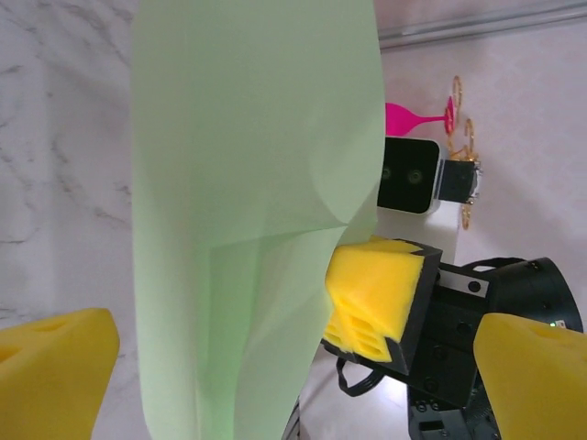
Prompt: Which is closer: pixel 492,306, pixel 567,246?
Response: Pixel 492,306

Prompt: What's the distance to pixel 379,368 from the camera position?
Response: 17.8 centimetres

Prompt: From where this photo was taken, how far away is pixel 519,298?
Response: 21.5 centimetres

